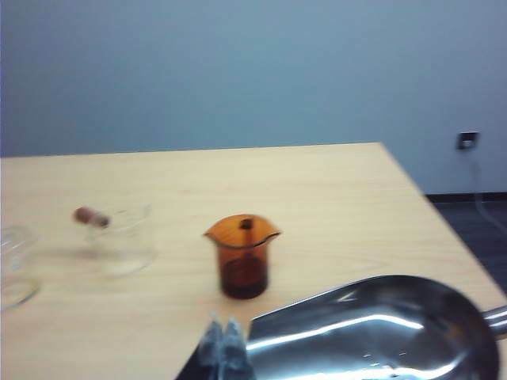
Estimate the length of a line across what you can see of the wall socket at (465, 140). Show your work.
Real size: about 11.2 cm
Endpoints: (456, 140), (477, 140)
Size in pixels = 477 - 456 = 21 px
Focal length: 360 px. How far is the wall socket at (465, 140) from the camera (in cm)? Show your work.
Distance from the camera = focal length * real size / size in pixels = 360 * 11.2 / 21 = 192.0 cm
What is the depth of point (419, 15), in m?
1.657
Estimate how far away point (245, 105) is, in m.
1.803
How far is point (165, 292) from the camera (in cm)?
35.6
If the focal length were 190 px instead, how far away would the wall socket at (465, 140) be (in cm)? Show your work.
Distance from the camera = focal length * real size / size in pixels = 190 * 11.2 / 21 = 101.3 cm
